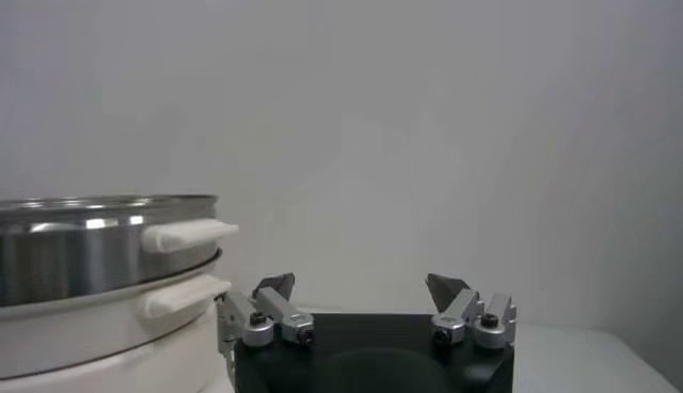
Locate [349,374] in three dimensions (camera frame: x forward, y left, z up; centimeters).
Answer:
(12.6, -0.1, -6.4)

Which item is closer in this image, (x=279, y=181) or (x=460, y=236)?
(x=460, y=236)

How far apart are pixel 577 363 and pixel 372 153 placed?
41.3cm

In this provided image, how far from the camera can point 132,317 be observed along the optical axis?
0.313 metres

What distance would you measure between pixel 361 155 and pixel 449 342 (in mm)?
482

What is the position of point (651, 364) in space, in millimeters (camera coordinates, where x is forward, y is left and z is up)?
(519, -457, -248)

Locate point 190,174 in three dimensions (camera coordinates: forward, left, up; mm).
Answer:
(707, 315, 47)

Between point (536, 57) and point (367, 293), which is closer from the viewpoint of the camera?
point (536, 57)

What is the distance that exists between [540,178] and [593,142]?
0.089 metres

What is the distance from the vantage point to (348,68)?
1.981 ft

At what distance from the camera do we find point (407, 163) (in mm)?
590

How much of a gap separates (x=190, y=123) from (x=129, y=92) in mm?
166

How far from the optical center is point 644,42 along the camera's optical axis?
492 millimetres

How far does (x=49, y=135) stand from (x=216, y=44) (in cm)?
48.4

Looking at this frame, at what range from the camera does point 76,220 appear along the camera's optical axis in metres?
0.282

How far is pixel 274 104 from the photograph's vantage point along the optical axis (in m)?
0.646

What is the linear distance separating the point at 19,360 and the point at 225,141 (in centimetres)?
47.1

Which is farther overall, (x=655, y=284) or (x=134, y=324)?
(x=655, y=284)

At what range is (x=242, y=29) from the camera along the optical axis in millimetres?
655

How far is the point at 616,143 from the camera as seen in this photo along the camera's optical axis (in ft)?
1.674

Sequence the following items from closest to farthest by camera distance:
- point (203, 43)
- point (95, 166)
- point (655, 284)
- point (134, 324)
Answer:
point (134, 324)
point (655, 284)
point (203, 43)
point (95, 166)

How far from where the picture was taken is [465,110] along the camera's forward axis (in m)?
0.559

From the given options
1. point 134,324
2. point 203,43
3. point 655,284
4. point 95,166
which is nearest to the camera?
point 134,324
